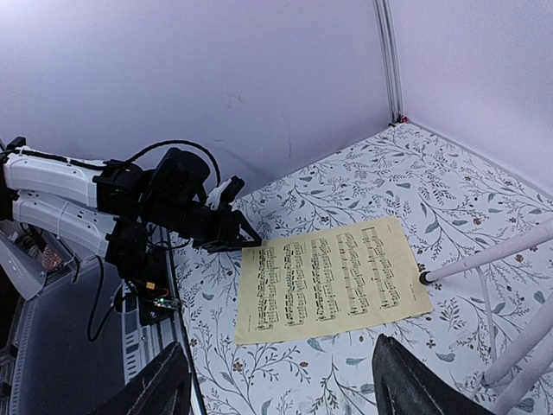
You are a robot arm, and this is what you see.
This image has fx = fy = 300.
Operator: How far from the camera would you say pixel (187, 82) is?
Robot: Maybe 58.6 cm.
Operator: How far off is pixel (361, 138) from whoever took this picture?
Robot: Roughly 83.4 cm from the viewpoint.
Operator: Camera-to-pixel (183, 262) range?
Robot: Pixel (183, 262) sits about 57.8 cm away.
